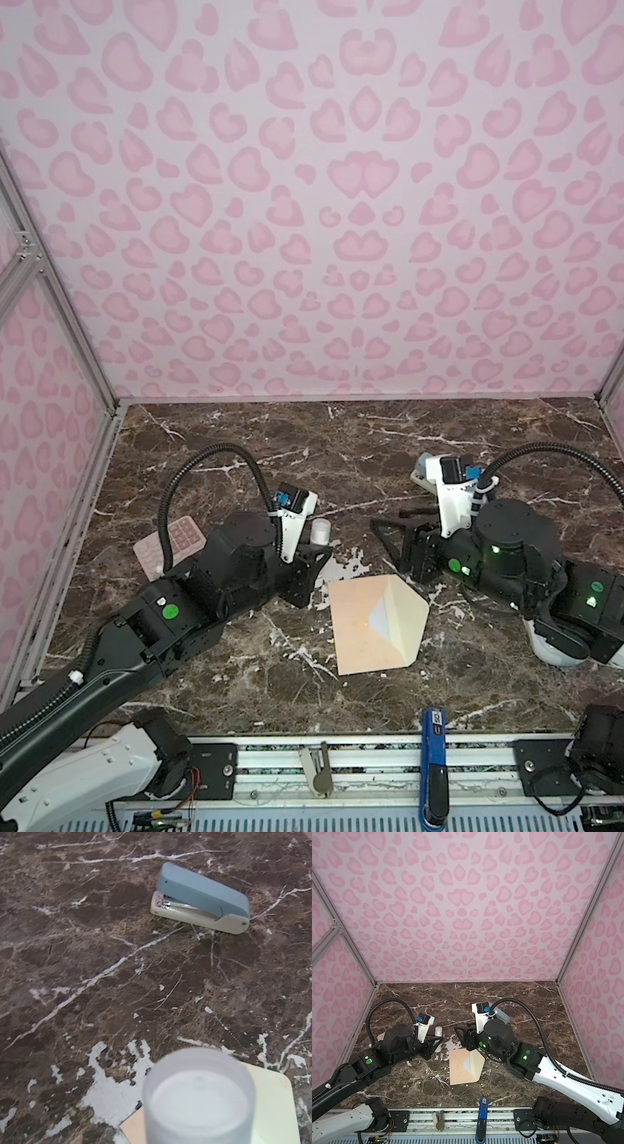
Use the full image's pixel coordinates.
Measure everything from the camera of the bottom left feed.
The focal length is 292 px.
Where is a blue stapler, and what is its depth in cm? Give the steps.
Location: (202, 899)
Endpoints: (156, 886), (249, 914)
Size in pixels = √((249 - 156)² + (914 - 886)²) = 97 px
Real size ≈ 14.2 cm
Depth = focal length × real size / size in pixels = 292 × 14.2 / 97 = 42.7 cm
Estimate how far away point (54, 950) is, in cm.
37.8
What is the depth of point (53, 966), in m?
0.366
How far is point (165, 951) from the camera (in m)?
0.418
